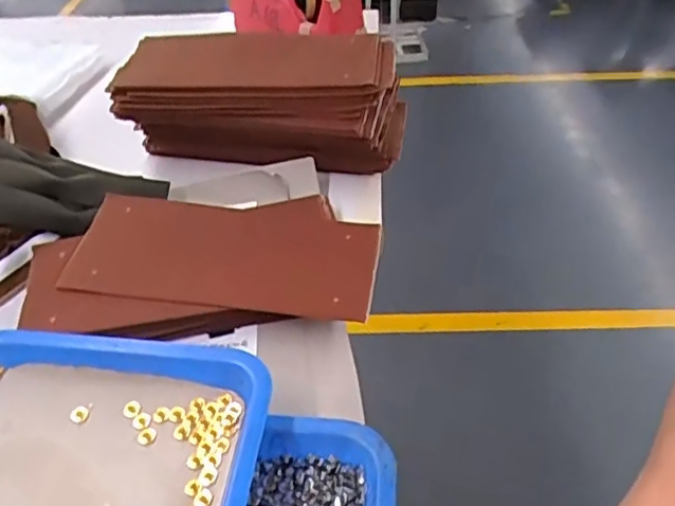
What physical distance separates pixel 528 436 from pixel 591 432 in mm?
142

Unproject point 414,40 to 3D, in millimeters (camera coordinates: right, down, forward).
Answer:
(285, -787, 2365)

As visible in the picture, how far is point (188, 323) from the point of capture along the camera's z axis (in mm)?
495

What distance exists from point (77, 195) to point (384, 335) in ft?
3.043

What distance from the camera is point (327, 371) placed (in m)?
0.481

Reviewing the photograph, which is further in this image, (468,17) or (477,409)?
(468,17)

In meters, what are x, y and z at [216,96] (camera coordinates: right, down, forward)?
(-0.113, -0.145, 0.593)

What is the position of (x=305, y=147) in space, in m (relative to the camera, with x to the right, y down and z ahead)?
(-0.031, -0.102, 0.618)

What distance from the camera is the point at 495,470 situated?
4.662 feet

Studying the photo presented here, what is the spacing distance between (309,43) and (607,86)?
5.646 feet

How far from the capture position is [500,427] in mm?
1429

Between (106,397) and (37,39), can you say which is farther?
(37,39)

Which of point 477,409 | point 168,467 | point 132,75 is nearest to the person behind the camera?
point 168,467

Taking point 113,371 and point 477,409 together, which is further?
point 477,409

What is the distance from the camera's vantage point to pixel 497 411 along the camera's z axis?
1428 millimetres

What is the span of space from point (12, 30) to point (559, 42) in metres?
2.280

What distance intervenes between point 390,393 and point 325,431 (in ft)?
3.411

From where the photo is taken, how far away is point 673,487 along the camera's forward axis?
276 mm

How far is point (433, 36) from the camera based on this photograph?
2411mm

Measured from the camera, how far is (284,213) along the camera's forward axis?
568 millimetres

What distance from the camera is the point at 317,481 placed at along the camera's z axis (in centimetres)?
40.6

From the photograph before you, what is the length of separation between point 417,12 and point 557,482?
1823 mm

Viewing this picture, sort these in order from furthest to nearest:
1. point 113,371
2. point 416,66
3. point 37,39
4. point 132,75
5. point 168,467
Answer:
point 416,66 > point 37,39 > point 132,75 > point 113,371 > point 168,467
